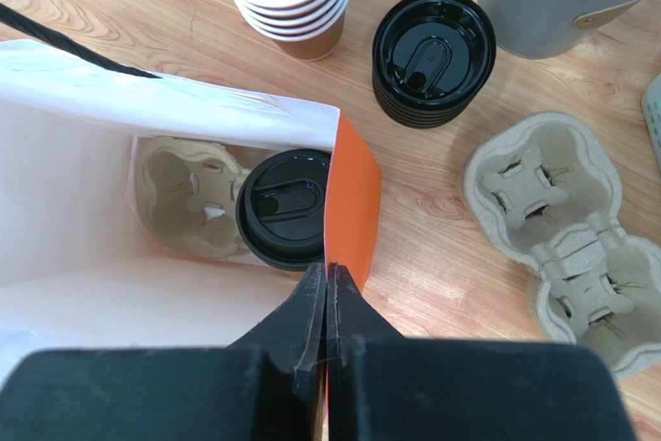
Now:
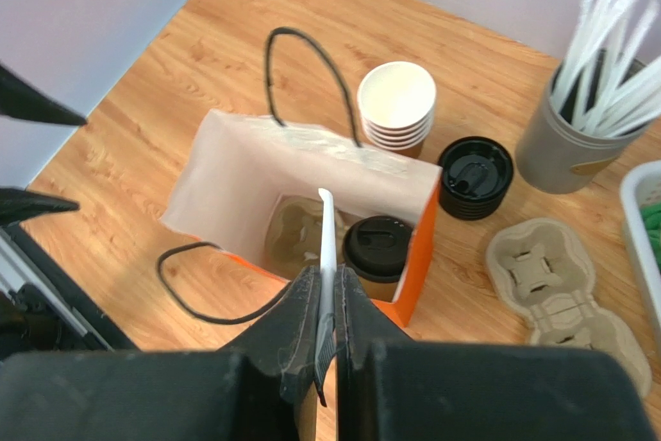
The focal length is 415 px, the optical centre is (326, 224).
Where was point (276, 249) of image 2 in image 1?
[157, 222]
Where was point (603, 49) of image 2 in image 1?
out of view
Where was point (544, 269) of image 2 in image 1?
[542, 182]
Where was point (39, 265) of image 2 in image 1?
out of view
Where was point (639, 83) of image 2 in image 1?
out of view
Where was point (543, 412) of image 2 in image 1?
on the gripper
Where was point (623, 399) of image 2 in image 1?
on the gripper
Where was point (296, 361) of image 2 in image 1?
on the gripper
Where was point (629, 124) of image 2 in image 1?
out of view
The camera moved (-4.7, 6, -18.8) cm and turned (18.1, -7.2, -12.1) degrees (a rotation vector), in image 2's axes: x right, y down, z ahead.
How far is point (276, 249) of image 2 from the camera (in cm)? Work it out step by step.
Same point in image 1: (157, 222)
Lens distortion: small
Without the rotation = (157, 222) rotated by (-18.1, 7.2, 12.1) degrees = (201, 323)
Parallax in x = 201 - 276 = -75 px
Pixels from centre = 201 - 326 = -125 px
Depth = (focal length * move right - pixels from centre * move ahead) / parallax = (415 * (-4.7) - (-125) * (-18.8)) / (-75) = (-1950.5 - 2350) / (-75) = -4300.5 / (-75) = 57.3 cm
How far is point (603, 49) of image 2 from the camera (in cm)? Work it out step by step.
Same point in image 1: out of view, so can't triangulate
Depth by eye ≈ 42.4 cm
